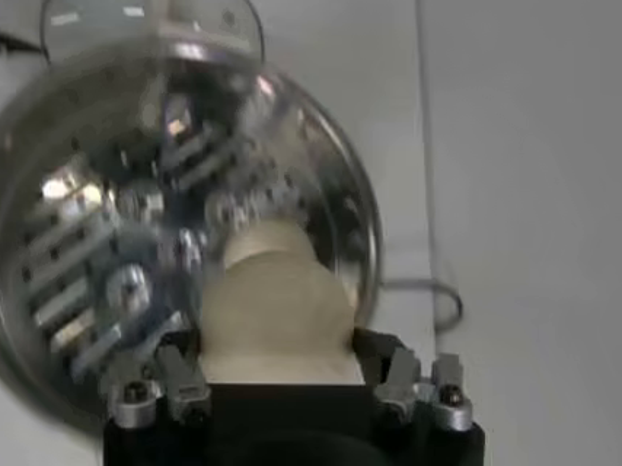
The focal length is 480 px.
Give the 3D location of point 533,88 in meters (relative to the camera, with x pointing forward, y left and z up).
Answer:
(0.519, -0.228, 0.150)

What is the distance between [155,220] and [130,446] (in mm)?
277

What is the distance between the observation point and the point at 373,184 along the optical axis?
64.1 centimetres

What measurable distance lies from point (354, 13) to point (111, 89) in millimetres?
463

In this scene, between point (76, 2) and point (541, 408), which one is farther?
point (76, 2)

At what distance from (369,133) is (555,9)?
0.805ft

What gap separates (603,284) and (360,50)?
44.6cm

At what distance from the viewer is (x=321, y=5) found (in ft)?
2.28

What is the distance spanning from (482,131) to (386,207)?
14.4 centimetres

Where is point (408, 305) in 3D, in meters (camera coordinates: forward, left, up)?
(0.606, -0.118, -0.088)

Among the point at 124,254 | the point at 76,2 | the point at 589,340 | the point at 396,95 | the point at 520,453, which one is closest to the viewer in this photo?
the point at 124,254

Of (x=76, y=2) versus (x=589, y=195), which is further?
(x=76, y=2)

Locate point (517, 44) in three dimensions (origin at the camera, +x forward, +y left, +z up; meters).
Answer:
(0.550, -0.225, 0.208)

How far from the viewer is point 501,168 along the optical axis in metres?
0.55

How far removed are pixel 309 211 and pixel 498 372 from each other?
26.9cm

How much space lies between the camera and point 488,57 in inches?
23.31

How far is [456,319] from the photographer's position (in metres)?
0.59

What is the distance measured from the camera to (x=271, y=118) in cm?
40.0

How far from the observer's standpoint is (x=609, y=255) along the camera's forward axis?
1.372 ft

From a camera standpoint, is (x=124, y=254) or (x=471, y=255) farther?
(x=471, y=255)

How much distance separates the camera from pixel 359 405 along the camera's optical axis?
6.13 inches

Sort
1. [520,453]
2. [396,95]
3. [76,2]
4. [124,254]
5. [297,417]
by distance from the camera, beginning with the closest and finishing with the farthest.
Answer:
1. [297,417]
2. [124,254]
3. [520,453]
4. [76,2]
5. [396,95]

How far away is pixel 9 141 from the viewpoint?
305 mm
